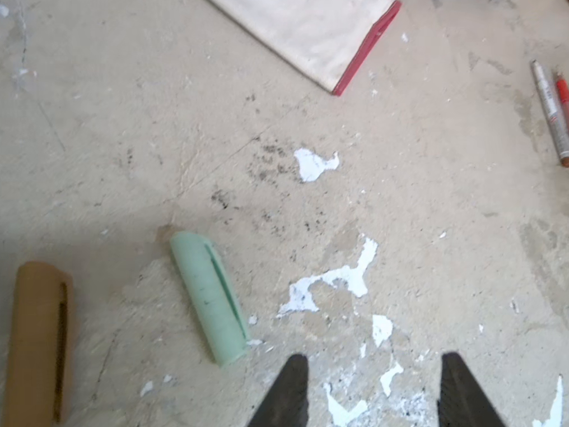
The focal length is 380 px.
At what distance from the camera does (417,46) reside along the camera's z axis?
0.306 meters

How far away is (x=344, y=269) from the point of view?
0.707ft

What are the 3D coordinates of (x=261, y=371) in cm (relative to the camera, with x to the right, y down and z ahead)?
(-0.7, 6.6, 18.8)

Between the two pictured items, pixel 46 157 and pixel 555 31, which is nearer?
pixel 46 157

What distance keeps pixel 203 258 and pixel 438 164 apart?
7.05 inches

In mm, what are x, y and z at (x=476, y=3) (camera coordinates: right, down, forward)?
(219, -226, 373)

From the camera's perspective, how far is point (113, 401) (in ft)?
0.560

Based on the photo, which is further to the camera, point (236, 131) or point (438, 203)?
point (438, 203)

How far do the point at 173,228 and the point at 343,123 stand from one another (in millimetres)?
122

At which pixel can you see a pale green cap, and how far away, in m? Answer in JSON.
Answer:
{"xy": [209, 296], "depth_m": 0.180}

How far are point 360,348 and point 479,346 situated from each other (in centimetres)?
8.4

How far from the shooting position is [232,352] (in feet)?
0.573

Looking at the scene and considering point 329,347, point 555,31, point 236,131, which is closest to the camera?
point 329,347

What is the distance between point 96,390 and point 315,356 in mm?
87

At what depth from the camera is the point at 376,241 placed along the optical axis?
0.748 feet

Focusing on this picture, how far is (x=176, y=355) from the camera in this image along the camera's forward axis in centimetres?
18.1

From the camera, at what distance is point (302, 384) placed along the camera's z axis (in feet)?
0.290

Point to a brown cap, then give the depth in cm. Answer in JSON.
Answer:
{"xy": [37, 355], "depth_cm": 16.1}

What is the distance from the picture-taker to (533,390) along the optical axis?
226mm
